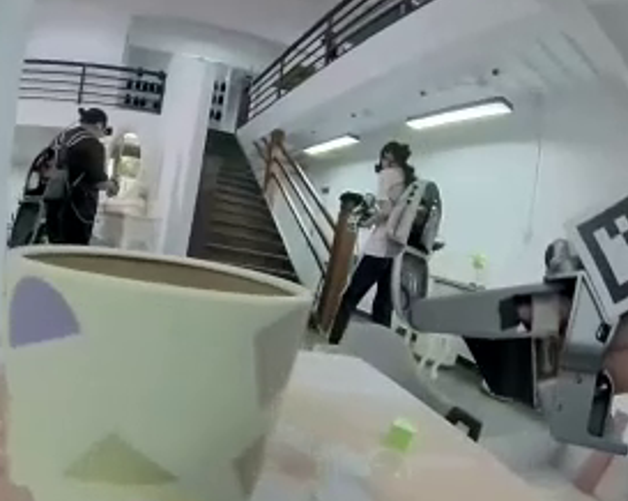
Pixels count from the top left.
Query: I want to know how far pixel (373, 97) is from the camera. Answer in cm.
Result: Approximately 397.8 cm.
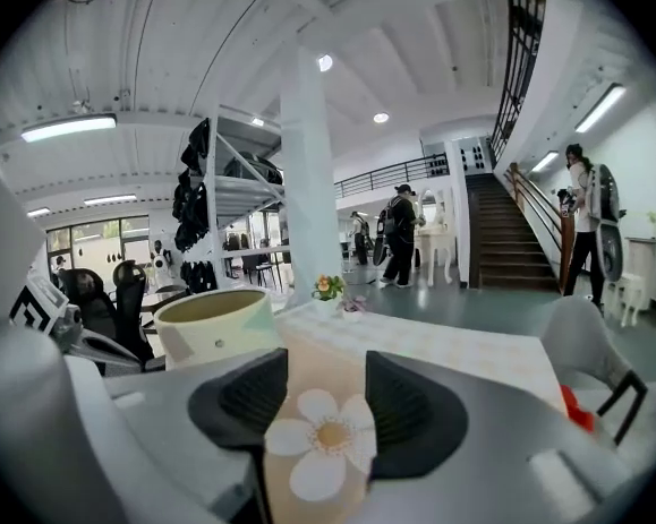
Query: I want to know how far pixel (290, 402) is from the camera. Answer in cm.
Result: Approximately 23.3 cm.
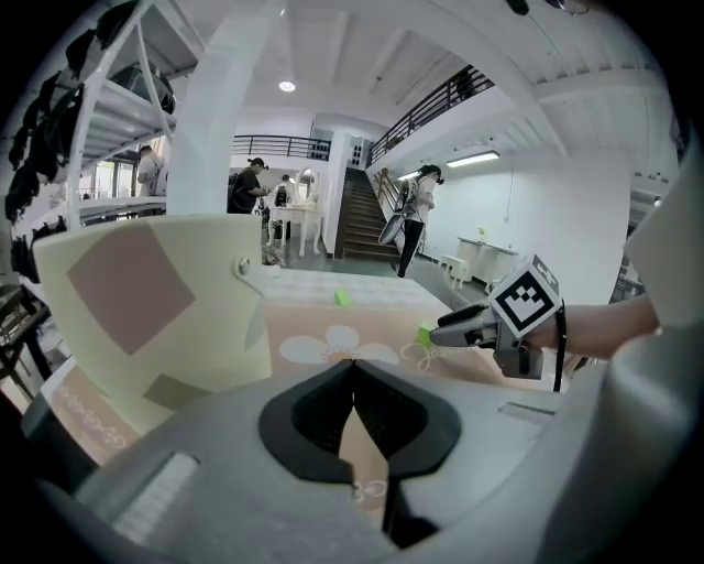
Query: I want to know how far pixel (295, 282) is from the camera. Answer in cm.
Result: Approximately 46.9 cm.
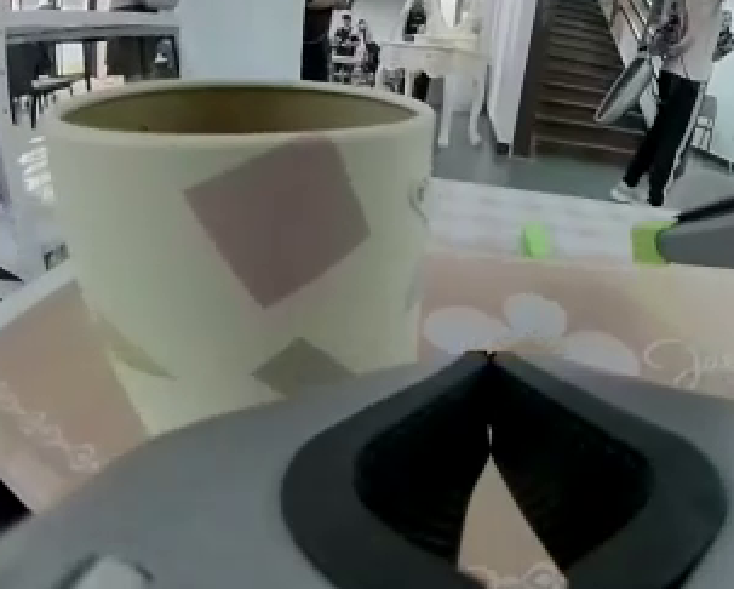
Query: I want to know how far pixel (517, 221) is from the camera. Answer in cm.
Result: Approximately 47.2 cm.
